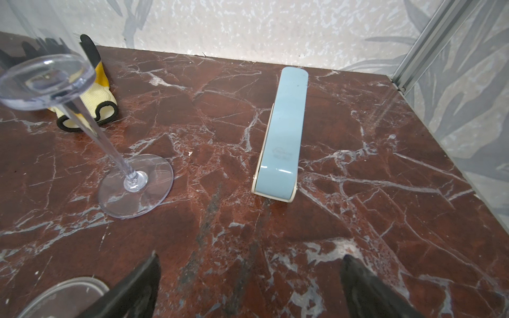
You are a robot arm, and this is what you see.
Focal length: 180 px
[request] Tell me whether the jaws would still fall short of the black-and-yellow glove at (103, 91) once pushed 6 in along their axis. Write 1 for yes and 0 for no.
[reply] 1
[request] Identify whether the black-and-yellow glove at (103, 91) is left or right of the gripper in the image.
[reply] left
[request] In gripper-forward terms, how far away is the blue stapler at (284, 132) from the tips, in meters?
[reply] About 0.101 m along the axis.
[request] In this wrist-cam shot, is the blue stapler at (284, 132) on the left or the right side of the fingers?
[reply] Right!
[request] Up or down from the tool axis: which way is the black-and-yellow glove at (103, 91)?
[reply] It's up in the gripper's frame.
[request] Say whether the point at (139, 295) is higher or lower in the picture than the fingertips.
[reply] In the picture, the point at (139, 295) appears lower than the fingertips.
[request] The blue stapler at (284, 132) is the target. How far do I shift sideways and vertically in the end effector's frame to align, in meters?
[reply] You'd move 0.036 m to the right and 0.033 m up.
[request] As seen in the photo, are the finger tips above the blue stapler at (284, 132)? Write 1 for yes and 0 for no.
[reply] 0.
